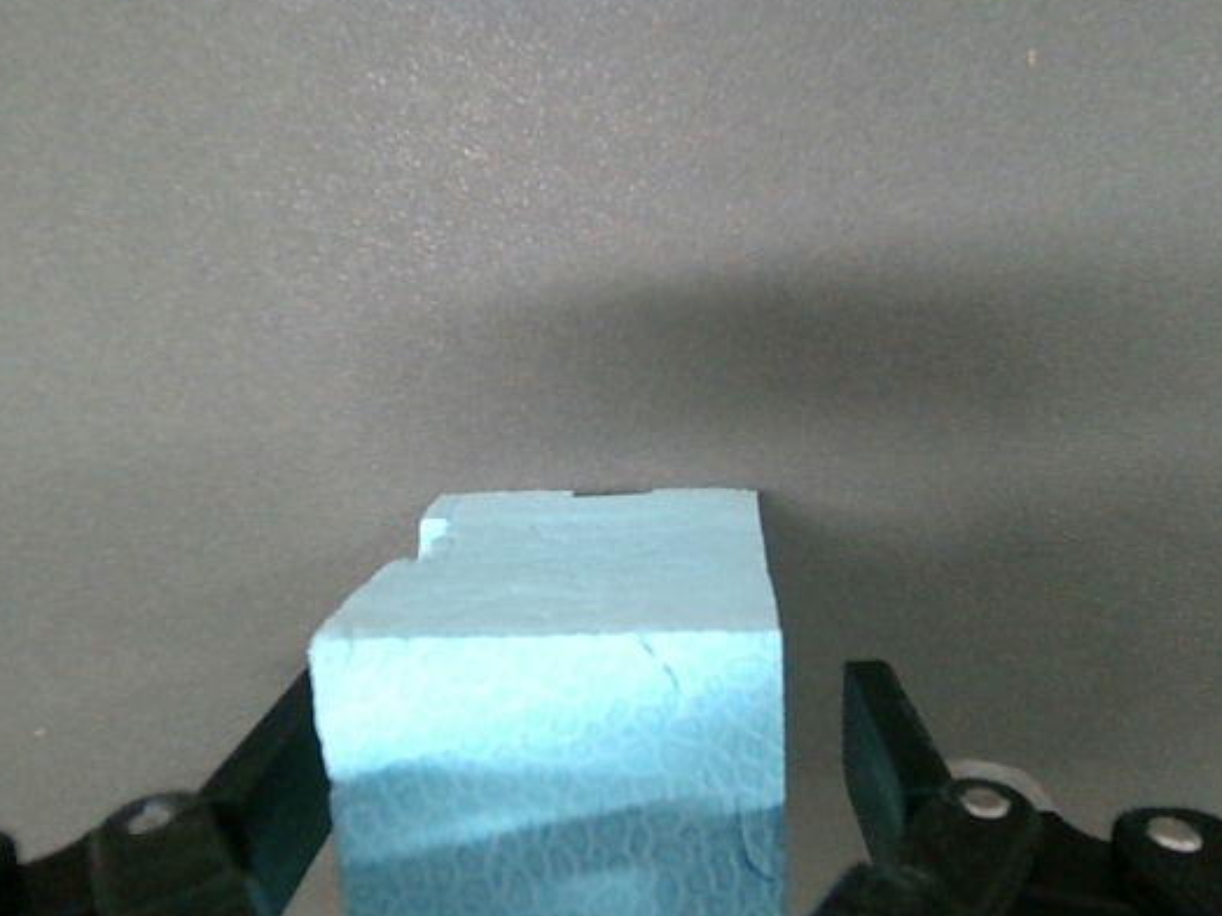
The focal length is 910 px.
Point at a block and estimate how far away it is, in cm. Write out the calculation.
Pixel: (550, 692)
Endpoints: (316, 712), (781, 712)
Size in pixels = 781 - 316 = 465 px
Actual size ~ 5.7 cm
Distance from the camera = focal length * actual size / size in pixels = 910 * 5.7 / 465 = 11.2 cm
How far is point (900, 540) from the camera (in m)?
0.161
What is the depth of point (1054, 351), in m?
0.155
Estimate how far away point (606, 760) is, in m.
0.110
